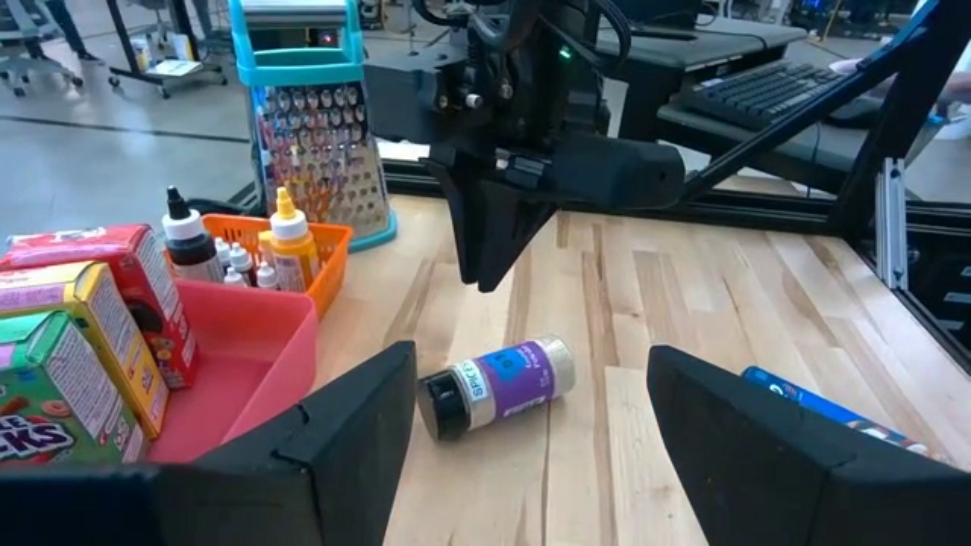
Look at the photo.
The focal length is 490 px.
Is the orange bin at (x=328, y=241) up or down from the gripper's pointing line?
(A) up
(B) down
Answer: B
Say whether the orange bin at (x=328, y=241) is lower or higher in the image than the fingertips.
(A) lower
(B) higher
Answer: B
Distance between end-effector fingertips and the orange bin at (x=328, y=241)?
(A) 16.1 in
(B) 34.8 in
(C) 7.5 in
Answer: A
